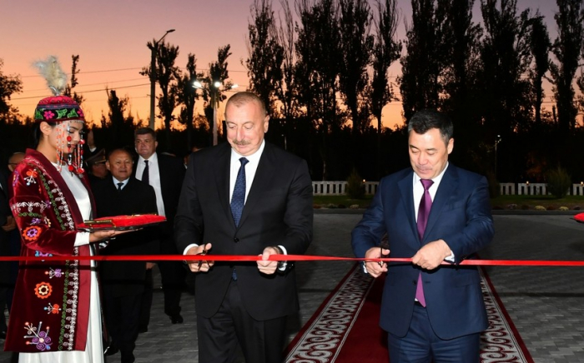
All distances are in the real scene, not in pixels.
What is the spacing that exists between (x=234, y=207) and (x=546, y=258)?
11.0 metres

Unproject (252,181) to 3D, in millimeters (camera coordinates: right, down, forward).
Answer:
(-221, 2, 3975)

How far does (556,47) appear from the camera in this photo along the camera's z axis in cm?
4816

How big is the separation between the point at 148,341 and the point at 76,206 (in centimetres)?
333

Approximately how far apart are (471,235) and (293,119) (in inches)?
1701

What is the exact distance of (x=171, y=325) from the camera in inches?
311

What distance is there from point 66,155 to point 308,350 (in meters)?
3.38

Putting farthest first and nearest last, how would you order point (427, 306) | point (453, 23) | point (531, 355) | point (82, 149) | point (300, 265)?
point (453, 23)
point (300, 265)
point (531, 355)
point (82, 149)
point (427, 306)

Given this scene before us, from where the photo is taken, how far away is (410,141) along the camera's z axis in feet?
12.3

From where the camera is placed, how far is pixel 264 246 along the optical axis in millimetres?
3904

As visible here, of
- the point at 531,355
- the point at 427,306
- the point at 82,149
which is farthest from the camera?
the point at 531,355

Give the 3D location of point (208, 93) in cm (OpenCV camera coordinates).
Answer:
(-579, -614, 4978)

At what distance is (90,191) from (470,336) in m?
2.43

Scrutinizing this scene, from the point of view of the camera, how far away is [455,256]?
3543 mm

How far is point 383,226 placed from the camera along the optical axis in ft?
13.1

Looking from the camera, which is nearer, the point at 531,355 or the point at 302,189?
the point at 302,189

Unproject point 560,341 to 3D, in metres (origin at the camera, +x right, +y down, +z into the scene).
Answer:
(2.69, 1.61, 7.16)

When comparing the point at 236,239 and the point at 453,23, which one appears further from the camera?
the point at 453,23

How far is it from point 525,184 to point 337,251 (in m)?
29.1

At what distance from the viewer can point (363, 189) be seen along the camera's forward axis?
116 ft

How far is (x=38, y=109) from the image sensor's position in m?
4.20

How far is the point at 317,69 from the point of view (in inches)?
1804

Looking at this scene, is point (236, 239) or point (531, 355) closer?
point (236, 239)
